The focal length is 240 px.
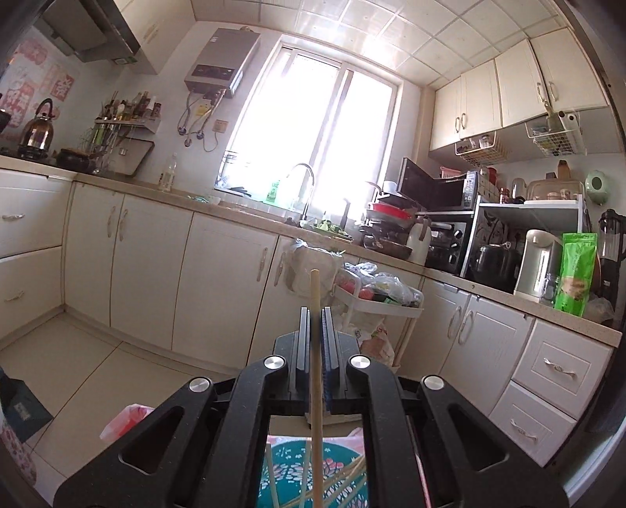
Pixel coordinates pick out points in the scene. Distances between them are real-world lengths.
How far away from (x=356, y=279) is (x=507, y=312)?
22.87 inches

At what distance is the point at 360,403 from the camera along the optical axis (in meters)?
0.066

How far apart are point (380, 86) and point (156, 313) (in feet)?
7.490

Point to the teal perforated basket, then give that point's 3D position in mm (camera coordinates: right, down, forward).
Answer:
[289,460], at (-23, 222, 187)

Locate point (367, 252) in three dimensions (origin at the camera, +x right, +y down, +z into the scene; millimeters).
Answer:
(248, -7, 1049)

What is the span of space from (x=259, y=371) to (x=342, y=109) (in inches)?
76.40

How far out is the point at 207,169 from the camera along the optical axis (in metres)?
1.371

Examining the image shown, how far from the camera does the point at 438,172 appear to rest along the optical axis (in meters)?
1.645

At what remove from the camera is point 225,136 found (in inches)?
54.10

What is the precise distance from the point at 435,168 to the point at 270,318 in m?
1.622

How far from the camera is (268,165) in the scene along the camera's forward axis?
5.006ft

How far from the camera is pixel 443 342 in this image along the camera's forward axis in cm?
88.6

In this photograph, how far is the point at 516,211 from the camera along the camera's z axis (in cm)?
83.7

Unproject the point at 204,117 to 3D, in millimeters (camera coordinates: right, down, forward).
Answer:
(-706, -906, 1295)

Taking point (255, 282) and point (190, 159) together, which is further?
point (190, 159)

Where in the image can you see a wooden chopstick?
(315,288)

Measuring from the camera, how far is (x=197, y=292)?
0.946 metres

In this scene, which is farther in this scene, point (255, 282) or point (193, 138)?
point (193, 138)

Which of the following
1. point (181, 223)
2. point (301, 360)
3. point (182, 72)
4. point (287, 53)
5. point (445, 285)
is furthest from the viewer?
point (287, 53)
